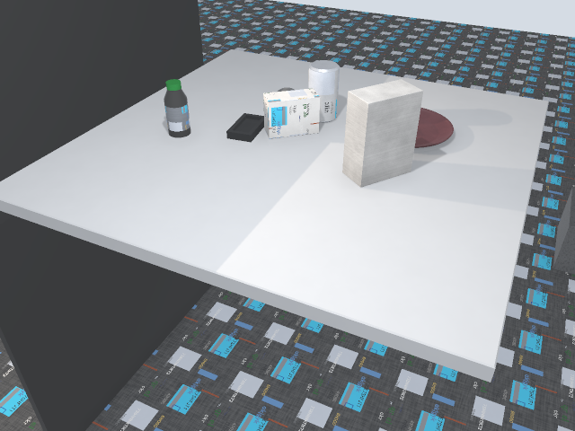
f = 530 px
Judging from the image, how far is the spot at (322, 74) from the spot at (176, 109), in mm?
312 millimetres
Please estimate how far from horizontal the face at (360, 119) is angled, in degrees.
90°
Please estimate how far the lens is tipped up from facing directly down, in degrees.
55°
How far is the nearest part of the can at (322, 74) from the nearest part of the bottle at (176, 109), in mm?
264 millimetres
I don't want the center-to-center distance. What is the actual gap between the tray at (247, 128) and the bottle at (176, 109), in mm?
84 millimetres
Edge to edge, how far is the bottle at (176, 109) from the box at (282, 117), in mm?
159 millimetres
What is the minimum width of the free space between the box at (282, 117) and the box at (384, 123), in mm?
163 millimetres
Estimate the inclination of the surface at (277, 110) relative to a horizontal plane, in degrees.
90°
